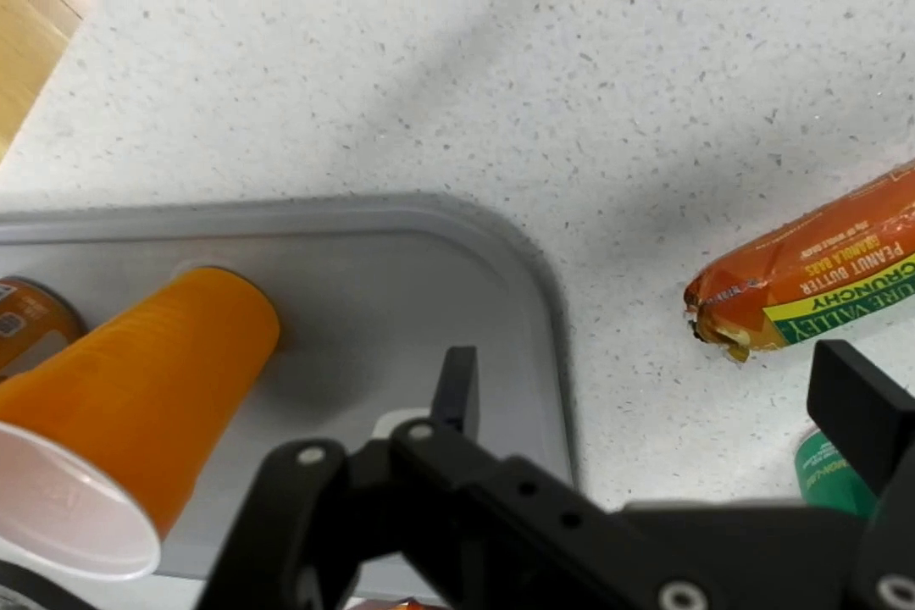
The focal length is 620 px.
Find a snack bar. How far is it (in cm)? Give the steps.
Position in the image: (853, 246)
Edges: (847, 194), (893, 303)
Size in pixels = sqrt((893 - 847)**2 + (303 - 194)**2) = 118 px
Physical size ~ 4.3 cm
Depth = focal length * physical size / size in pixels = 620 * 4.3 / 118 = 22.6 cm
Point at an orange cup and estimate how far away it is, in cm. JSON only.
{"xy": [150, 372], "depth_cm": 23.9}
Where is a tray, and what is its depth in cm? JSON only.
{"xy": [454, 287], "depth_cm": 28.3}
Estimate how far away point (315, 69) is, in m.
0.238
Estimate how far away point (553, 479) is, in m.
0.092
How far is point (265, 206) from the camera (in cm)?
26.9
